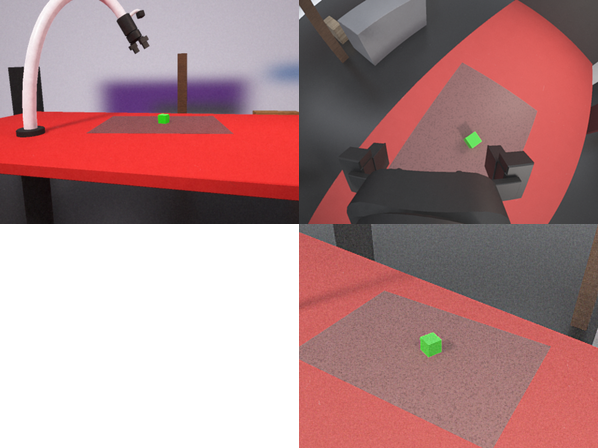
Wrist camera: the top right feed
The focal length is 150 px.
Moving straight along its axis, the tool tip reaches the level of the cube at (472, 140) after 26.3 cm.
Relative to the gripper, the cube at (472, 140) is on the right.
